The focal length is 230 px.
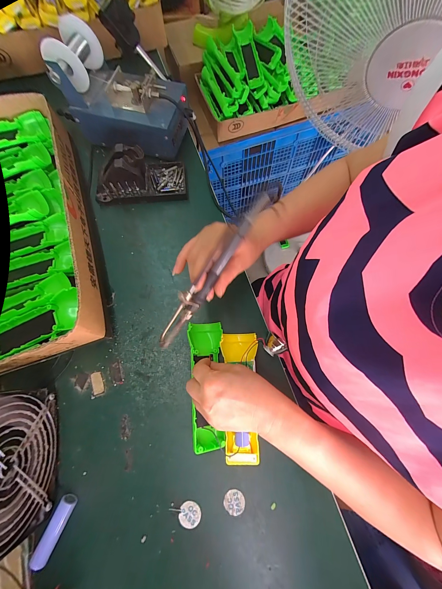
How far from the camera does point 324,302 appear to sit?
0.177m

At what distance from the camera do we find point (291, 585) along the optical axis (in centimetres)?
26.4

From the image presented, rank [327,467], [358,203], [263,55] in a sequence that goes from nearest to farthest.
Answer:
[358,203], [327,467], [263,55]

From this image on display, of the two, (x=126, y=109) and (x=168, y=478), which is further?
(x=126, y=109)

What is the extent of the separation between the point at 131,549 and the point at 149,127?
0.594 meters

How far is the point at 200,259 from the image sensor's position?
0.775ft

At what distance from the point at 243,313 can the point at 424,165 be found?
262mm

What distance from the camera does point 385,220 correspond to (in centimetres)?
16.5

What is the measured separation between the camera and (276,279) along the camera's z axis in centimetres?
47.1

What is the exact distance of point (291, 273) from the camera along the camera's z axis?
0.862ft

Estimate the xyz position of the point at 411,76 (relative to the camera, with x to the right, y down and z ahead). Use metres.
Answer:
(0.245, -0.280, 0.289)

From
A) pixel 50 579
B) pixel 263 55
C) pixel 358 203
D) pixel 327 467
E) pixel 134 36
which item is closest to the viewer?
pixel 358 203

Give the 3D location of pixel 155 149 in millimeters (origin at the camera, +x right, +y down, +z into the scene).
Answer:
(-121, -267, 416)

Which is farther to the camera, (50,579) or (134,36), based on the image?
(134,36)

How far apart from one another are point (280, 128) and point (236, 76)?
200mm

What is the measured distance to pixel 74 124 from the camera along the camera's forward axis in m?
0.417

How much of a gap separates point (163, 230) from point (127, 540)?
0.433 metres

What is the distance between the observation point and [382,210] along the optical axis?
0.171 m

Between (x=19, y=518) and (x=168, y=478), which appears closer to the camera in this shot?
(x=19, y=518)

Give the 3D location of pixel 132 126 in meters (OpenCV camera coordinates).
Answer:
(-0.147, -0.280, 0.376)

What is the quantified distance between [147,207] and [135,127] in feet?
0.415

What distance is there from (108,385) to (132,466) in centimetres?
10.9

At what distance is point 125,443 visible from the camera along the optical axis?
303mm
